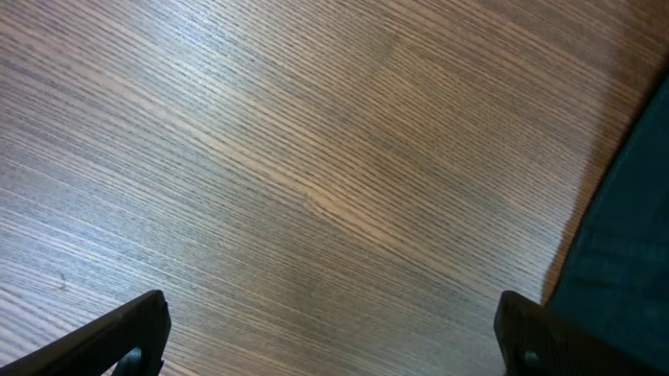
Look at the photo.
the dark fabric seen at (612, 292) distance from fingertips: 20.4 cm
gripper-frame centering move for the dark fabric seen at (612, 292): right 16.9 cm, down 7.5 cm
